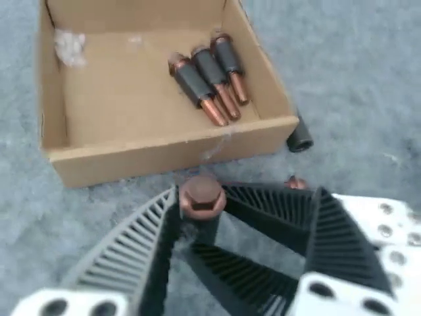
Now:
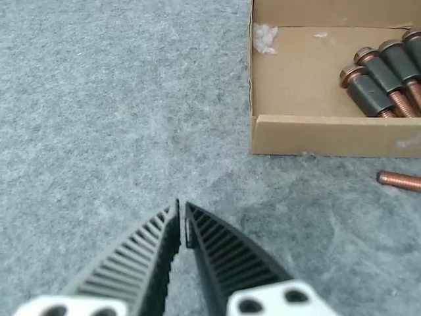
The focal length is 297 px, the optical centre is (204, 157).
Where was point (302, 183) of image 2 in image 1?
[125, 211]
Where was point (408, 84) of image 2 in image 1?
[216, 89]
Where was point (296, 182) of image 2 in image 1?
[118, 212]
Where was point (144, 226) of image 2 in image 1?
on the gripper
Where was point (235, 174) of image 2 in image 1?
[47, 218]
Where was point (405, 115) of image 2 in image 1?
[219, 119]
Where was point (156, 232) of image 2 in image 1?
on the gripper
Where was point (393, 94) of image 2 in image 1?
[207, 100]
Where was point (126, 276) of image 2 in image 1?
on the gripper
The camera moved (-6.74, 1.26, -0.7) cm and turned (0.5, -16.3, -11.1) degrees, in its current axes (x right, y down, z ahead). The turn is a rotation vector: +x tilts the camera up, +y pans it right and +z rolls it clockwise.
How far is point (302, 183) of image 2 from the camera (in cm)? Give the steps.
Match in image 1: (125, 211)
Lens distortion: small
Without the rotation = (125, 211) rotated by (-0.5, 16.3, 11.1) degrees = (202, 204)
Parallax in x = 202 - 302 = -100 px
Pixels from centre = 202 - 204 = -2 px
Depth = (focal length * move right - pixels from centre * move ahead) / parallax = (297 * (-6.74) - (-2) * (-0.7)) / (-100) = (-2001.78 - 1.4) / (-100) = -2003.18 / (-100) = 20.0 cm
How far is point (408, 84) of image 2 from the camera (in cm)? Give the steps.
Match in image 1: (216, 89)
Lens distortion: small
Without the rotation = (216, 89) rotated by (-0.5, 16.3, 11.1) degrees = (317, 100)
Parallax in x = 317 - 408 = -91 px
Pixels from centre = 317 - 204 = 113 px
Depth = (focal length * move right - pixels from centre * move ahead) / parallax = (297 * (-6.74) - 113 * (-0.7)) / (-91) = (-2001.78 - (-79.1)) / (-91) = -1922.68 / (-91) = 21.1 cm
